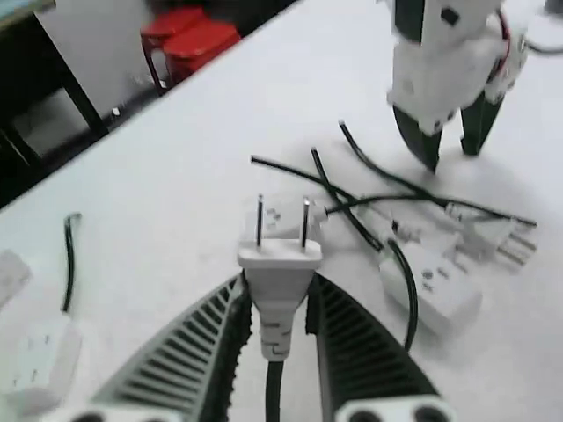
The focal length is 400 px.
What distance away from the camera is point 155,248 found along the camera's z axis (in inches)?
12.25

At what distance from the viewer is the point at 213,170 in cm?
36.4

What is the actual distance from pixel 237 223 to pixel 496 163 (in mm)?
191

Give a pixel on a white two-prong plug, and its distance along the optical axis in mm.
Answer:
(280, 257), 117 mm

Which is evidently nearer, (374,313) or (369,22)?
(374,313)

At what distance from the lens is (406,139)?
0.268m

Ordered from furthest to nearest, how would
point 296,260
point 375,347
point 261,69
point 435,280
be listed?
point 261,69 > point 435,280 > point 296,260 > point 375,347

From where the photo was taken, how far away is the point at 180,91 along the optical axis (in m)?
0.504

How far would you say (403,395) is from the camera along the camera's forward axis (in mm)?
80

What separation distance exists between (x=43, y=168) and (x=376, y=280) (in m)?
1.461

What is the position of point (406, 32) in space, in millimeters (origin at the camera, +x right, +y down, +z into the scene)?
(64, -93, 205)

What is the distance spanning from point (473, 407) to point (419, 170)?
0.166 m

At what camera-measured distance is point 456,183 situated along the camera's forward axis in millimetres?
276

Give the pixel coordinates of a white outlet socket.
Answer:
[283,214]

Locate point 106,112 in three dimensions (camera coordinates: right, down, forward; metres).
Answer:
(-0.931, -0.525, 2.111)

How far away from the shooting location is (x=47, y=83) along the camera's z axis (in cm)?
151.4

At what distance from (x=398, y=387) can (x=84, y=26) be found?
223.9 cm

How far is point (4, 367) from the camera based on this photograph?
0.266m

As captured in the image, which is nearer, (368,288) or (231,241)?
(368,288)
